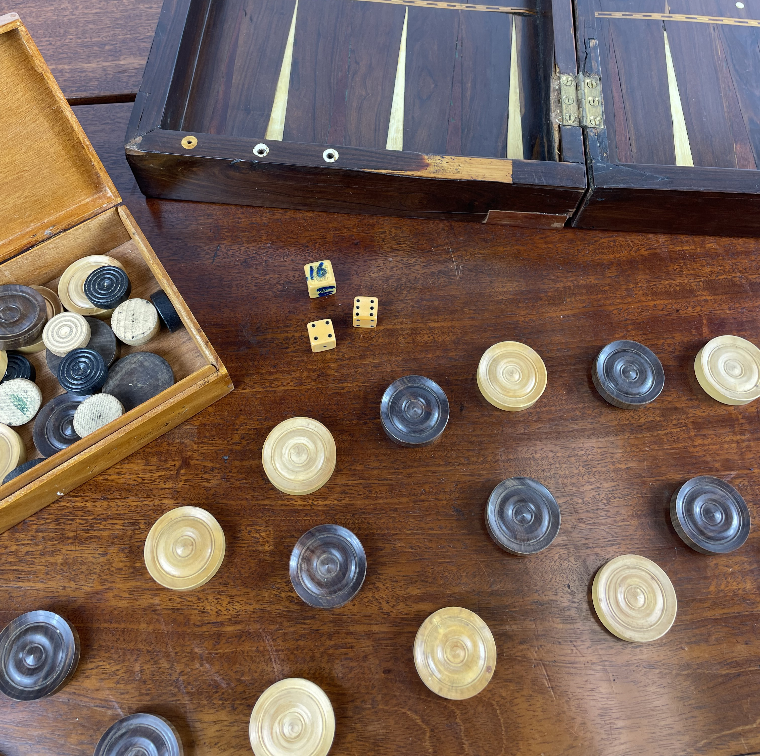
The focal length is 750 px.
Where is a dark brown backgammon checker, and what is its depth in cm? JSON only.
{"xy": [327, 566], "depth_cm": 28.0}
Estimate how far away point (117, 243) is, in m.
0.330
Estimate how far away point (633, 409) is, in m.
0.311
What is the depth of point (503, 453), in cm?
30.3
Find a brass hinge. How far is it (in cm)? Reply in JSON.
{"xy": [580, 100], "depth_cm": 33.6}
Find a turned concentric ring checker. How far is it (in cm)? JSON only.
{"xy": [454, 653], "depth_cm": 27.0}
